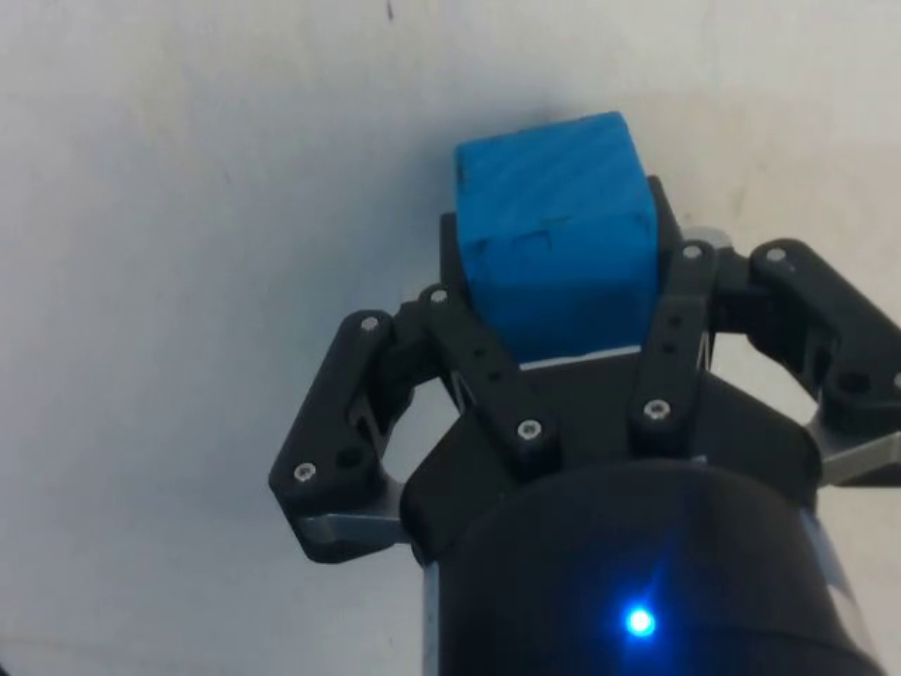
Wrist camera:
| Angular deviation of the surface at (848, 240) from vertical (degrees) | 90 |
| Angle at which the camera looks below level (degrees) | 48 |
